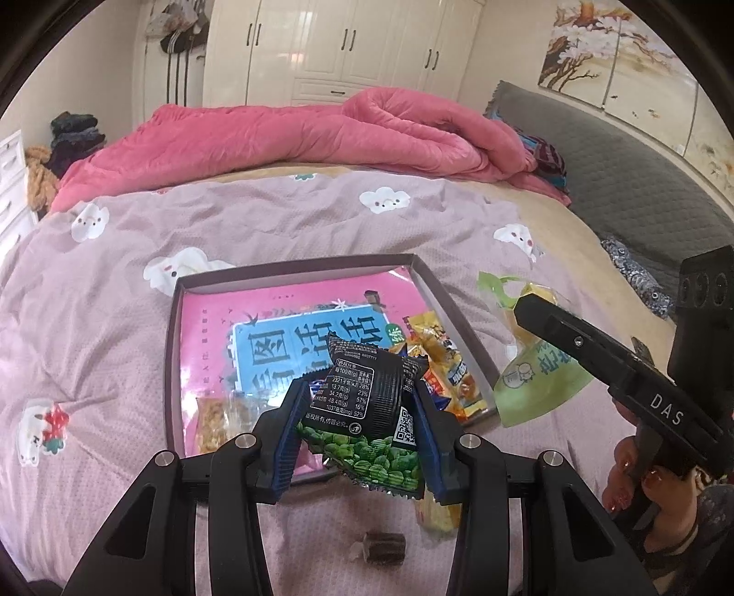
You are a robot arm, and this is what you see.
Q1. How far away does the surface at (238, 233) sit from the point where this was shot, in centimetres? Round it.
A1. That's 37 centimetres.

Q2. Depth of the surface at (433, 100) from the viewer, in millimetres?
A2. 761 millimetres or so.

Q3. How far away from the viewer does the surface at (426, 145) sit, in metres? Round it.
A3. About 0.73 metres from the camera.

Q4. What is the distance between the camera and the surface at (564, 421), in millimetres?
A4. The depth is 255 millimetres.

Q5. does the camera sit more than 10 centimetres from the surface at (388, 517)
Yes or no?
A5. Yes

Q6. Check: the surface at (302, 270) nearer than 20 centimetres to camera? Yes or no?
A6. No

